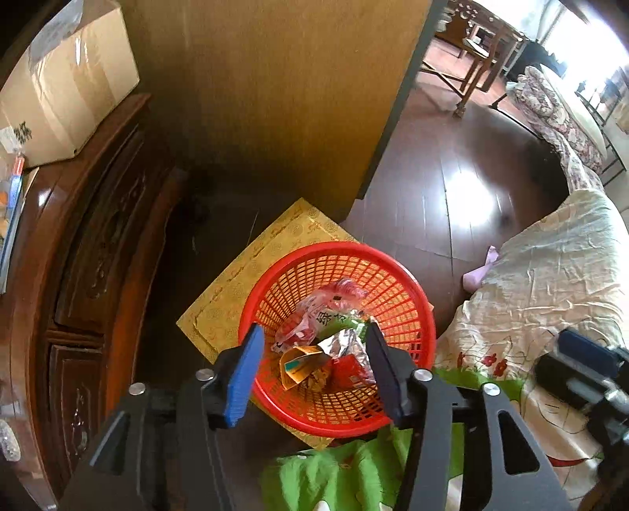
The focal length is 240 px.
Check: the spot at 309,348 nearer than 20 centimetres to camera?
No
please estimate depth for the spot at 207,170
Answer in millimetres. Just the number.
532
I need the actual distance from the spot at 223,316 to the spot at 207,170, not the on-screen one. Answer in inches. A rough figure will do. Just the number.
15
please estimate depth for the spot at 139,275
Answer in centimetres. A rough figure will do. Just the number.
37
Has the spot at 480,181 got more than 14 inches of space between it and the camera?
Yes
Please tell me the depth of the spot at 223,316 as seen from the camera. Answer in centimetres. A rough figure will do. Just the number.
41
